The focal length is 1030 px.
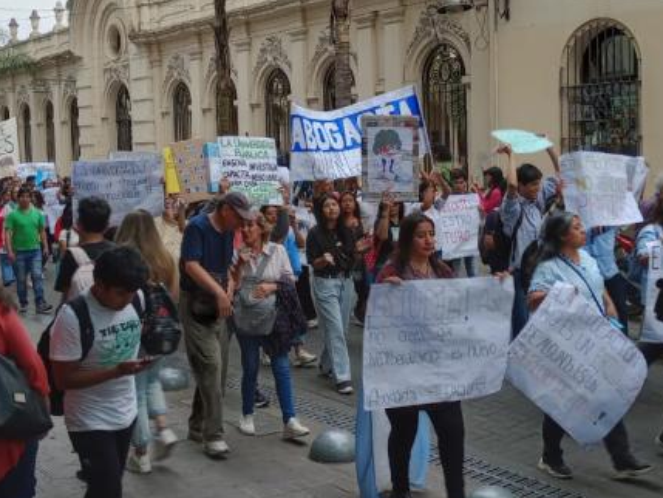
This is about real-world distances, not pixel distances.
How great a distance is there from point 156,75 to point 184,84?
1.55 metres

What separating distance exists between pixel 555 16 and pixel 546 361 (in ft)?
40.4

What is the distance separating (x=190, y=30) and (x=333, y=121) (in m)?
17.7

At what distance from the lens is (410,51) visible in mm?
20409

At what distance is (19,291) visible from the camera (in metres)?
13.0

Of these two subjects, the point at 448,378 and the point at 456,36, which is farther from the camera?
the point at 456,36

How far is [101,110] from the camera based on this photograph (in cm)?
3458

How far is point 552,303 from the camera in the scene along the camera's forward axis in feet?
17.9

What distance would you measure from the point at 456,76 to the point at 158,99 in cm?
1306

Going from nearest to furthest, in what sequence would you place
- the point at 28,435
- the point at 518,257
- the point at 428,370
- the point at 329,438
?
1. the point at 28,435
2. the point at 428,370
3. the point at 329,438
4. the point at 518,257

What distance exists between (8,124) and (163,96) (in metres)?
14.2

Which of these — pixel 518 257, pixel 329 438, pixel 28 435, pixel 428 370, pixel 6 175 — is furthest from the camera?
pixel 6 175

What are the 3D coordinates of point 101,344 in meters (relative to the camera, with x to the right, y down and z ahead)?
(-0.98, 0.41, 4.49)

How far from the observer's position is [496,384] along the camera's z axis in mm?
5377

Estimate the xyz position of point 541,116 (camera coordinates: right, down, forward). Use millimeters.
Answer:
(3536, -2223, 17185)

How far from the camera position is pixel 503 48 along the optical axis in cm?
1794

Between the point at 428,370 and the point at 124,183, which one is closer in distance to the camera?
the point at 428,370

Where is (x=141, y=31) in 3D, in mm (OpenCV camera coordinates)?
(-5555, -6367, 30522)

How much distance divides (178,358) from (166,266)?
150 inches

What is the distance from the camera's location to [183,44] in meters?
29.0

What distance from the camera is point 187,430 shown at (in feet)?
24.1

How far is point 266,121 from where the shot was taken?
25573 millimetres

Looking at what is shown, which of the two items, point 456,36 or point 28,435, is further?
point 456,36
